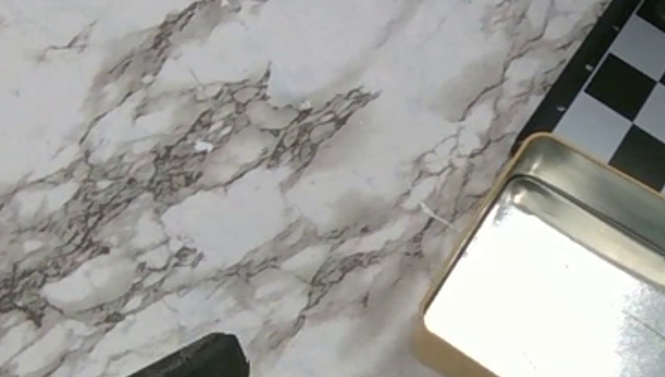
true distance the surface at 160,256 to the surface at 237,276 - 1.4 in
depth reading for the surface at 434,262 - 15.5 in
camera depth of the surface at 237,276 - 15.5 in
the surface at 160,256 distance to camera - 15.7 in
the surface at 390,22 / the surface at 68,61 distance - 6.5 in
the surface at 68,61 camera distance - 17.5 in
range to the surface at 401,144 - 16.6 in
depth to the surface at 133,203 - 16.2 in
